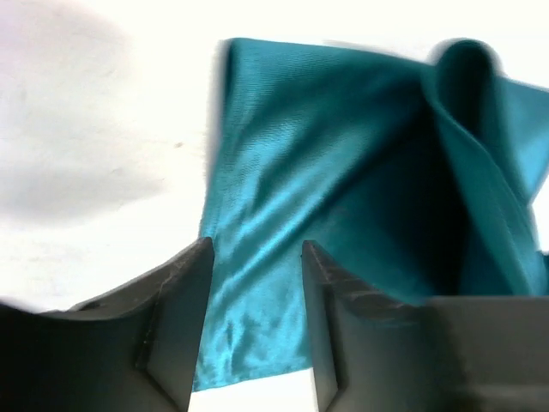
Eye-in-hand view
The gap between the jaw tips and the cloth at (407, 165) is about 0.120 m.
